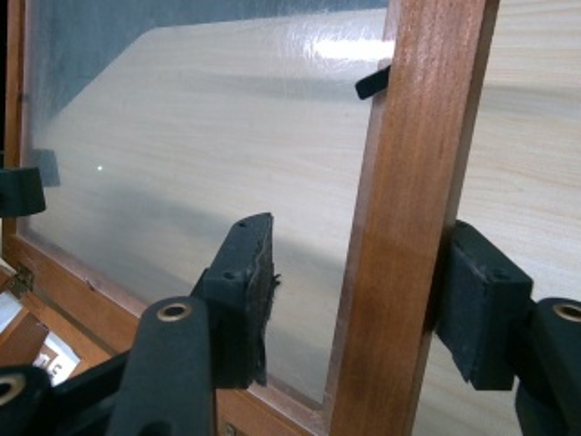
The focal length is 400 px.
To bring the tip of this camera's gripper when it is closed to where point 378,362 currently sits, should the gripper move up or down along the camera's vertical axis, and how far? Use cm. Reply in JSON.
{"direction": "down", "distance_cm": 2.5}

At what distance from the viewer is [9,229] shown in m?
0.250

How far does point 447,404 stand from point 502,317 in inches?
3.97

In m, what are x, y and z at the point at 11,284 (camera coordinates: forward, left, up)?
(0.226, 0.154, -0.037)

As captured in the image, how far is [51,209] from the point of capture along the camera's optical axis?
0.764ft

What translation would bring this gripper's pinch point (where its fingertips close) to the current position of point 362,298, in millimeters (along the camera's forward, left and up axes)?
(-25, -1, -12)

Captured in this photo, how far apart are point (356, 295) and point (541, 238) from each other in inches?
4.97

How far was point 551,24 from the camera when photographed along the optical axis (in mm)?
242

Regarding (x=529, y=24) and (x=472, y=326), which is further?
(x=529, y=24)

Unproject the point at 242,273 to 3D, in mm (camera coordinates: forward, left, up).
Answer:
(75, 9, -10)

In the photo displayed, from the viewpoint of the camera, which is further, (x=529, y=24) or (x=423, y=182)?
(x=529, y=24)

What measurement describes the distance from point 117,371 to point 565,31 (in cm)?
29.6

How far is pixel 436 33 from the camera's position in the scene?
2.97 inches

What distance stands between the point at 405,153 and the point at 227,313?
0.048 metres

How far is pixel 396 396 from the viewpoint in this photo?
8.3 centimetres

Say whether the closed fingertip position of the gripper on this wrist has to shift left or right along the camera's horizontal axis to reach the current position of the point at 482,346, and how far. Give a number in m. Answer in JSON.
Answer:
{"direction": "right", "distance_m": 0.019}

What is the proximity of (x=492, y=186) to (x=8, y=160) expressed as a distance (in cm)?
27.3

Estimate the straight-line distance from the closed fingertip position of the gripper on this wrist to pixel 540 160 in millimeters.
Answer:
140

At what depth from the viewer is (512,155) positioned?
19.9 centimetres

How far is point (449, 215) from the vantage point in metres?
0.078

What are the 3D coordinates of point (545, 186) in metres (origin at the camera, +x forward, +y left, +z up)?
(0.181, -0.122, 0.015)

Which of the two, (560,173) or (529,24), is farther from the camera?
(529,24)

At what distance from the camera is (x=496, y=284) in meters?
0.065

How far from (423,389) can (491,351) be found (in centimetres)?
9.8

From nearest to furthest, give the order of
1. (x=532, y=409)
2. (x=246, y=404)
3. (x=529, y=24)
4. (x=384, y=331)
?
1. (x=532, y=409)
2. (x=384, y=331)
3. (x=246, y=404)
4. (x=529, y=24)

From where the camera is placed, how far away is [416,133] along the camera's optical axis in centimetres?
7.9

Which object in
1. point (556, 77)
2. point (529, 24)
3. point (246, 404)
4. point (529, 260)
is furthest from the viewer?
point (529, 24)
